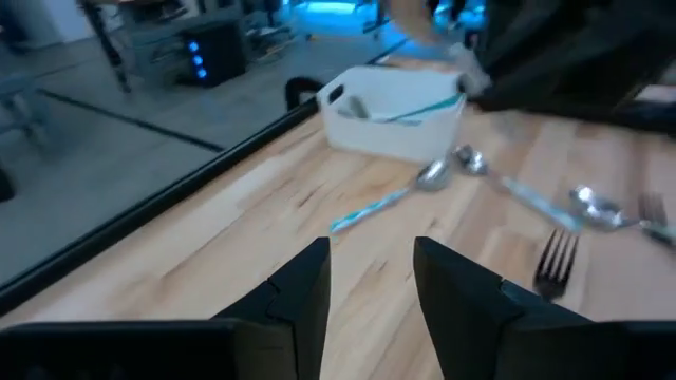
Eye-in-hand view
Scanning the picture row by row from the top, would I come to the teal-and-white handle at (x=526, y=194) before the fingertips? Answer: Yes.
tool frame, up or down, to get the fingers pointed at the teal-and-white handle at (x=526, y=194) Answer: In the gripper frame, pointing straight at the teal-and-white handle at (x=526, y=194) requires the gripper to move down.
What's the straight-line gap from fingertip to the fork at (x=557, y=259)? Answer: The gap from the gripper tips to the fork at (x=557, y=259) is around 29.2 cm.
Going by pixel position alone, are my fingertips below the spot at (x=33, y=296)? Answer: No.
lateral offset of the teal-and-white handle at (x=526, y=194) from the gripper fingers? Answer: The side-to-side move that centers the gripper on the teal-and-white handle at (x=526, y=194) is 20.6 cm to the right.
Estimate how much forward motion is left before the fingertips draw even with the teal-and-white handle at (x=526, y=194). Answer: Ignoring sideways offset, the teal-and-white handle at (x=526, y=194) is ahead of the fingertips along the gripper's pointing direction by 27.9 cm.
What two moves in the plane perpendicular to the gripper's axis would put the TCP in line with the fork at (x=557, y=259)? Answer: In the end effector's frame, pointing the fingers straight at the fork at (x=557, y=259) calls for a shift of 19.4 cm to the right and 11.3 cm down.
